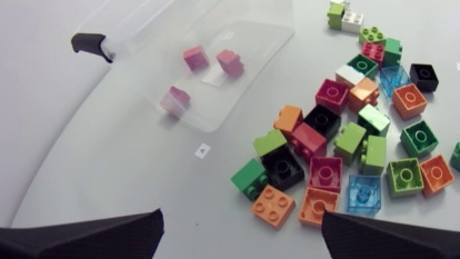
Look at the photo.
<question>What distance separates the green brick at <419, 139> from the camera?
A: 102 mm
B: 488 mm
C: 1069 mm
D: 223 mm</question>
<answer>D</answer>
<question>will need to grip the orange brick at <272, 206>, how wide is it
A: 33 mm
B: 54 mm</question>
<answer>A</answer>
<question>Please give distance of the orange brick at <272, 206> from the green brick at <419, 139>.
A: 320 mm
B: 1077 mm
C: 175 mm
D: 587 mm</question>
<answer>C</answer>
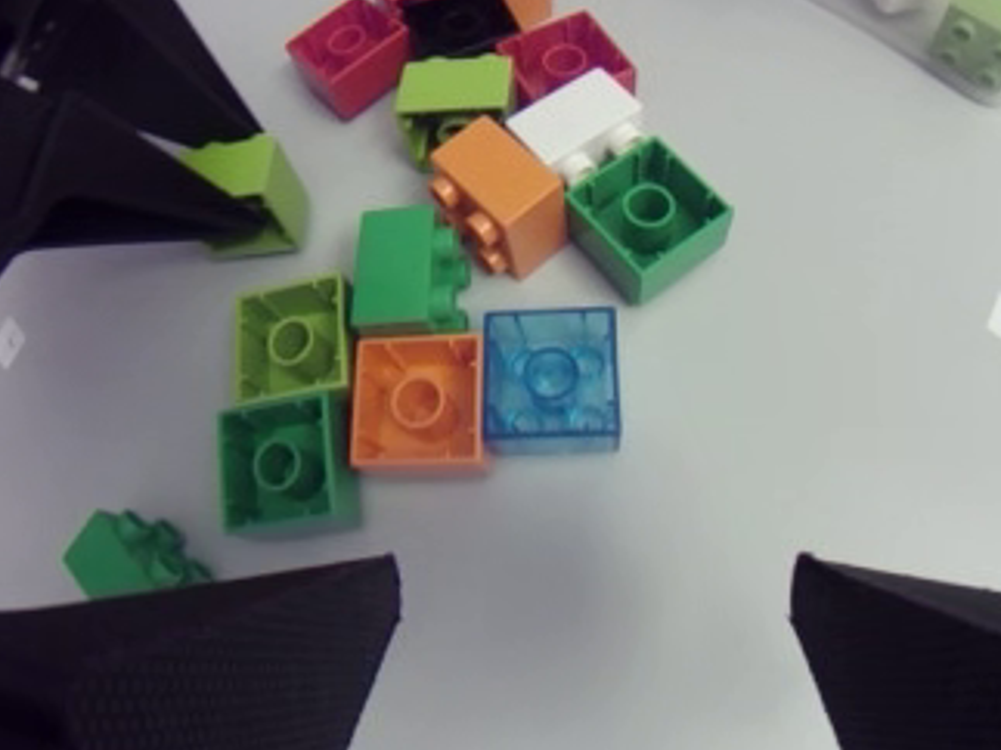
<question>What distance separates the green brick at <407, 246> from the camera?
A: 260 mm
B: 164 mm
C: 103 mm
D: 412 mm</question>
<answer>B</answer>
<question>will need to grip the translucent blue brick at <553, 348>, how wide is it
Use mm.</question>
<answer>31 mm.</answer>
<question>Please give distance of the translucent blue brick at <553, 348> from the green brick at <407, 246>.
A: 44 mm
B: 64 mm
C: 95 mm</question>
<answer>A</answer>
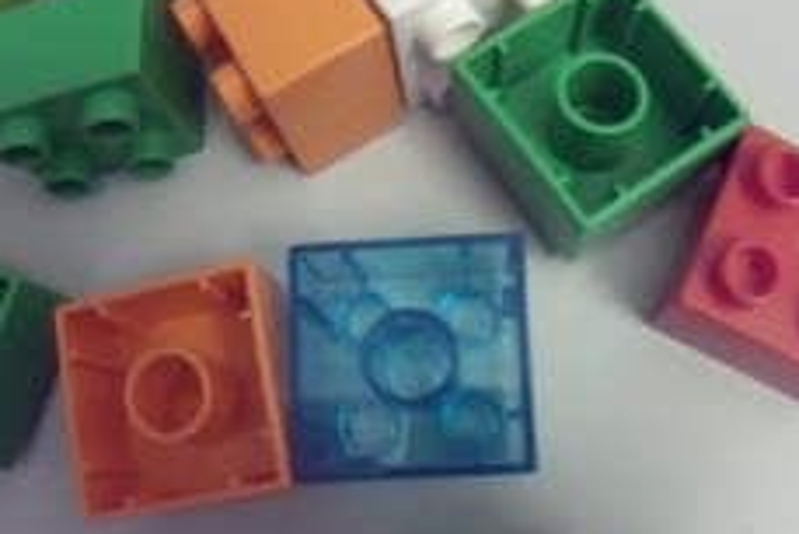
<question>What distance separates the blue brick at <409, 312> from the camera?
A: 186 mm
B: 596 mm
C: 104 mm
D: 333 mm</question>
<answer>C</answer>
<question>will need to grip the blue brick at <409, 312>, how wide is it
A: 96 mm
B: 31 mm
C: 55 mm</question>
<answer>B</answer>
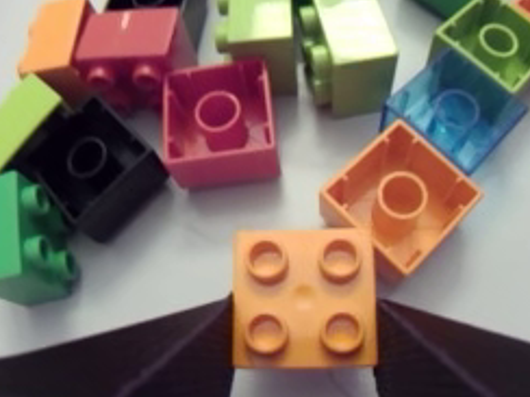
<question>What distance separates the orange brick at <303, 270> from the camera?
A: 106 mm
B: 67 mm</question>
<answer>A</answer>
